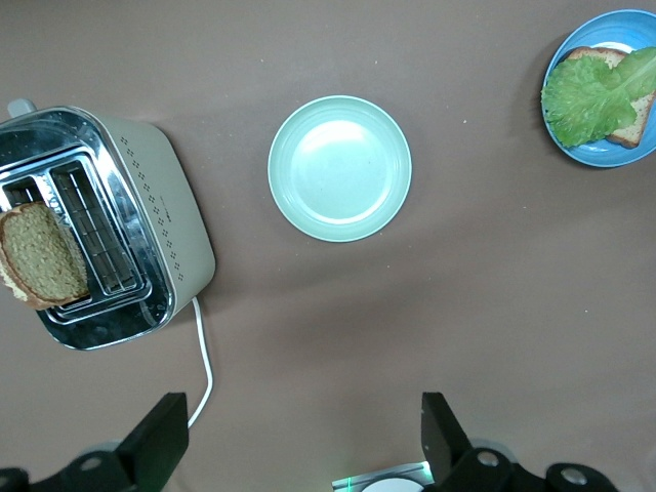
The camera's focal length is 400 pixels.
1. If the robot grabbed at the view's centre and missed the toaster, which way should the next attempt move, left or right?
Left
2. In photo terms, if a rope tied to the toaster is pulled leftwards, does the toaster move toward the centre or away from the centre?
Away from the centre
